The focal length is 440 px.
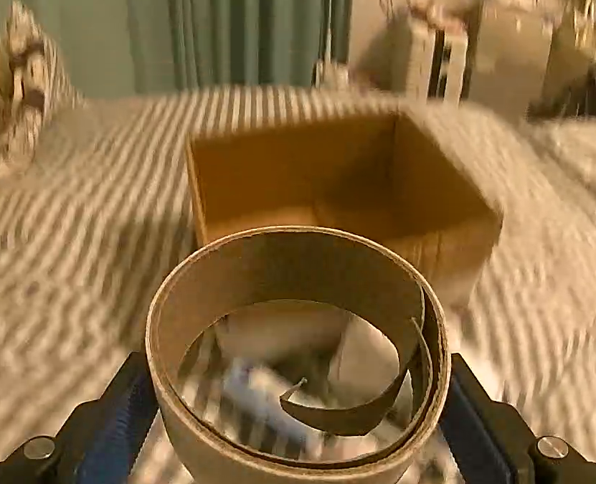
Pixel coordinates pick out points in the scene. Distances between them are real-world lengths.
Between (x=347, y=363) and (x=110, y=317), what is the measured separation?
19.4 centimetres

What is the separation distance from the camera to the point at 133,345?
1.017 feet

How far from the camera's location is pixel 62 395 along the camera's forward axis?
0.707 ft

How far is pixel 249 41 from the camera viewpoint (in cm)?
207.5

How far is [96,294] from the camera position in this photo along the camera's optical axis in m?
0.352

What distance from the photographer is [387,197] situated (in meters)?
0.468

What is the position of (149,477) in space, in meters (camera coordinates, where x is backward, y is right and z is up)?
(-0.200, -0.078, -0.124)

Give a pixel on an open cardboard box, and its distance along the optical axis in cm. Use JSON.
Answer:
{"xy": [341, 198], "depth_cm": 46.3}

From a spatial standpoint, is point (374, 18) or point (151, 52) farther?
point (374, 18)

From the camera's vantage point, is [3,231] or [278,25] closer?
[3,231]

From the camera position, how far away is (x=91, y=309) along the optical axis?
327 millimetres

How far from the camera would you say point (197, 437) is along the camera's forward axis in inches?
3.21

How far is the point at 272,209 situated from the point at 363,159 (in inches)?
4.19

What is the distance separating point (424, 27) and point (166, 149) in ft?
4.932

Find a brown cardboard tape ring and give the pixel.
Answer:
(298,442)

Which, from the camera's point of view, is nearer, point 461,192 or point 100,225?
point 461,192

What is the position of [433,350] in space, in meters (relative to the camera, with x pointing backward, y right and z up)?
(-0.105, 0.034, -0.027)

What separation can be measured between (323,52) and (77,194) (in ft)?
6.450

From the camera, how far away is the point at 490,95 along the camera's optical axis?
1.780 m
